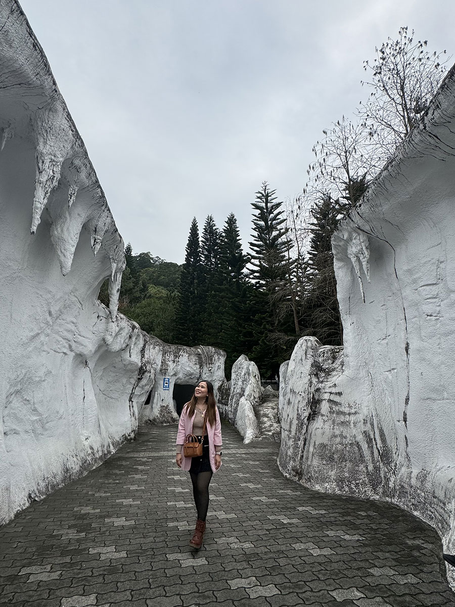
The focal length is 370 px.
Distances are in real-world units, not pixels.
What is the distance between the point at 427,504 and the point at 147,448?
685cm

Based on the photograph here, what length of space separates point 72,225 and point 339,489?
5.25 m

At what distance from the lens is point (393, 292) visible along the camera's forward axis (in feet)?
16.8

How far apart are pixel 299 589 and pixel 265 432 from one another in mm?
8566

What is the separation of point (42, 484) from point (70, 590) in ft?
8.65

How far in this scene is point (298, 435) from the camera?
20.7ft

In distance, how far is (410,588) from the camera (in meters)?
2.88

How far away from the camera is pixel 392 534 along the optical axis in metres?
3.87

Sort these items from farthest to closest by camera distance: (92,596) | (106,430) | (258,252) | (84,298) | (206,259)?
(206,259), (258,252), (106,430), (84,298), (92,596)

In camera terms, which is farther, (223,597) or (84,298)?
(84,298)

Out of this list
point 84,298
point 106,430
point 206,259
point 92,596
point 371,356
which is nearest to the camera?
point 92,596

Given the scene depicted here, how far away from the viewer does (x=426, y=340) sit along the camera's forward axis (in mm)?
4332

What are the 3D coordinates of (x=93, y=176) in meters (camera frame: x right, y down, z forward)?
(-1.78, -1.68, 4.95)

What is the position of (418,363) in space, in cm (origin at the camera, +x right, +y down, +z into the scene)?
(230, 73, 448)

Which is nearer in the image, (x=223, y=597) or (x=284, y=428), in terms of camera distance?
(x=223, y=597)

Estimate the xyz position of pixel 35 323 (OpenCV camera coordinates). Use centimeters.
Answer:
(-263, 27, 510)

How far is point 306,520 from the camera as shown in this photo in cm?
432

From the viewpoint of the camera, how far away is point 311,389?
20.7ft

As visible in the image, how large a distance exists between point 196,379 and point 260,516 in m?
13.6

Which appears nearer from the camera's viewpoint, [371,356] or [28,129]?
[28,129]

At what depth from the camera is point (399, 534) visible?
3.86 m

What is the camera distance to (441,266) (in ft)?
13.4

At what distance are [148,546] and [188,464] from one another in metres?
0.81
